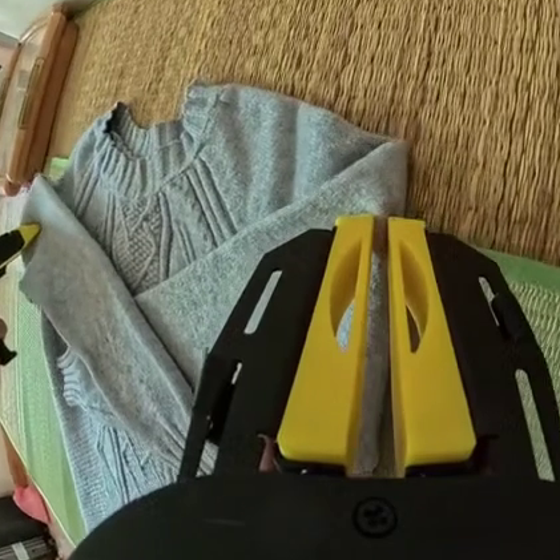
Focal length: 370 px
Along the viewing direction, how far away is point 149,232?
The camera is 14.2 inches from point 149,232.
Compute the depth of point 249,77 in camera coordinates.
Close to 11.5 inches.
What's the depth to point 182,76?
13.9 inches.
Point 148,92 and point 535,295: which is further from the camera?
Point 148,92 is further.
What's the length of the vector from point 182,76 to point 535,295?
It comes to 14.7 inches.
